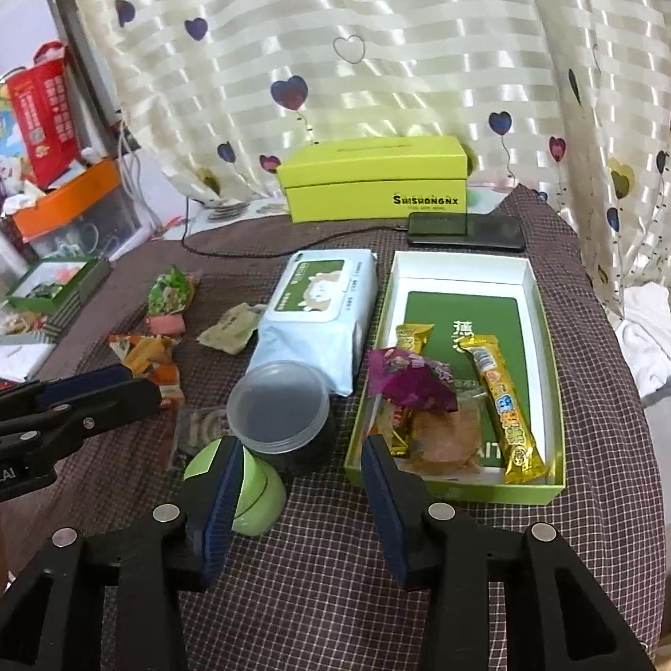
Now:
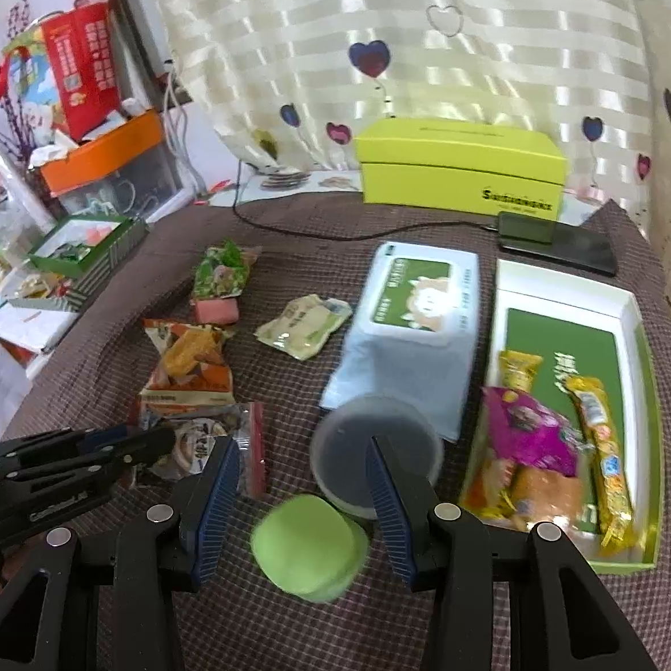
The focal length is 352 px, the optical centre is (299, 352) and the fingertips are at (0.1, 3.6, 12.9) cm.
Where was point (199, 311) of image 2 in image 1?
[152, 326]
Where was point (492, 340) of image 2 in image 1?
[386, 316]
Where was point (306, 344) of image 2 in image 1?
[236, 341]
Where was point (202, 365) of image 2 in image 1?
[154, 365]
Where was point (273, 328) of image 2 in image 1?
[211, 332]
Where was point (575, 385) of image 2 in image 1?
[468, 344]
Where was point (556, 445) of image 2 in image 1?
[433, 385]
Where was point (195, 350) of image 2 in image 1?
[148, 354]
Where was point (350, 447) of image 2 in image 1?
[260, 406]
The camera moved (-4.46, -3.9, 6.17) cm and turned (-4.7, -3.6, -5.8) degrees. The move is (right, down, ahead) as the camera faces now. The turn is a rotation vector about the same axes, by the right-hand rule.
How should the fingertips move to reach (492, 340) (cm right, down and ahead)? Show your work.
Match in image 1: (386, 316)
Lens distortion: too large to triangulate
Depth by eye ~ 24.3 cm
Right of the camera ~ 15.0 cm
Down from the camera ~ -0.9 cm
Offset = (right, down, depth) - fingertips = (15.0, -0.9, 24.3) - (0.1, 3.6, 12.9) = (14.9, -4.5, 11.4) cm
Between the fingers? no
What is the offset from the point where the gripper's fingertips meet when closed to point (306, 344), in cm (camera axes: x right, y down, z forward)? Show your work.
Match in image 1: (236, 341)
Lens distortion: small
With the camera's turn undone = (236, 341) rotated by (4.7, 3.6, 5.8) degrees = (261, 307)
Shift in x = 261 - 306 = -45 px
Pixels from centre = 261 - 299 = -38 px
Depth = (focal length * move right - pixels from centre * move ahead) / shift = (352 * (-4.46) - (-38) * 6.17) / (-45) = (-1569.92 - (-234.46)) / (-45) = -1335.46 / (-45) = 29.7 cm
Right of the camera = (x - centre x) * depth / focal length = (306 - 299) * 29.7 / 352 = 0.6 cm
Down from the camera = (y - centre y) * depth / focal length = (344 - 352) * 29.7 / 352 = -0.7 cm
Offset = (right, down, depth) - fingertips = (0.6, -0.7, 29.7) - (0.1, 3.6, 12.9) = (0.5, -4.3, 16.8) cm
Between the fingers? no
